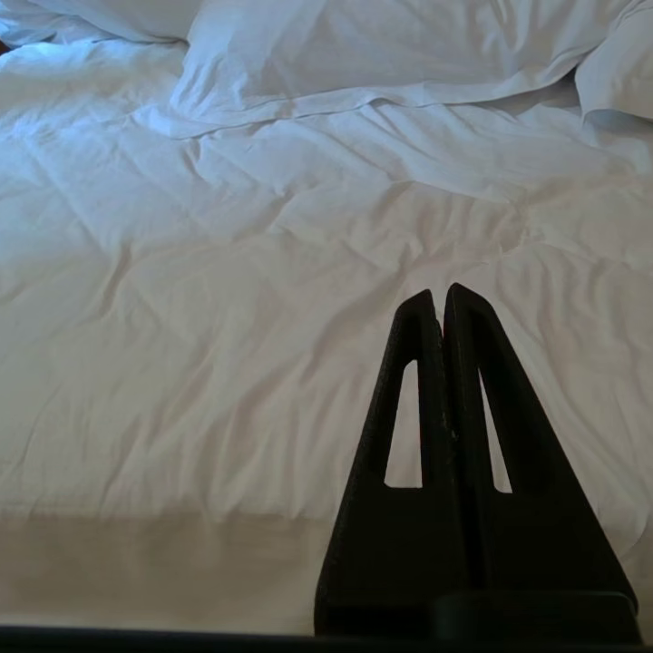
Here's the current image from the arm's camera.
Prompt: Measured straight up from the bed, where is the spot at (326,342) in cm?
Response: Measured up from the bed, the spot at (326,342) is at 0.0 centimetres.

